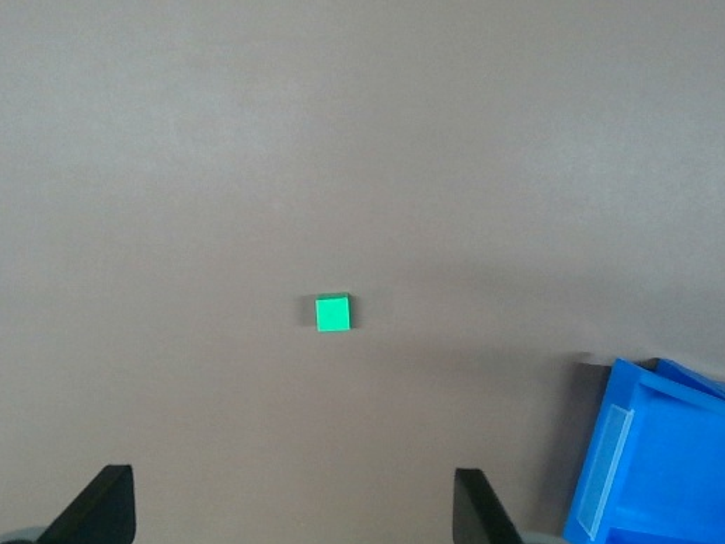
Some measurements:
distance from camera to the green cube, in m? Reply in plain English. From the viewpoint of this photo, the green cube is 0.593 metres away.
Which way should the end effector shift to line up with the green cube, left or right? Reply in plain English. For alignment with the green cube, the direction of travel is right.
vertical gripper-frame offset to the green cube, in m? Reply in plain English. Seen from the wrist camera, the green cube sits off the gripper axis vertically, at 0.007 metres up.
